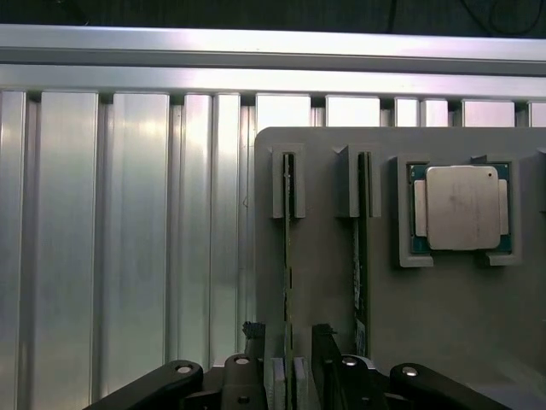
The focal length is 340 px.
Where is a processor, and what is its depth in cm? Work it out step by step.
Pixel: (461, 207)
Opposite edges: (413, 208), (509, 207)
Apparent size = √((509 - 413)² + (208 - 207)²) = 96 px
True size ≈ 5.0 cm
Depth = focal length × true size / apparent size = 340 × 5.0 / 96 = 17.7 cm
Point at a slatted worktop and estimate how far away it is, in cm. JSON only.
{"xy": [129, 239], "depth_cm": 18.5}
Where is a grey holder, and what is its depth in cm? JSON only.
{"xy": [324, 221], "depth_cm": 18.1}
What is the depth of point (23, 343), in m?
0.181
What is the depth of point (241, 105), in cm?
19.3
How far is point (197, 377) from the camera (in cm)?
9.3
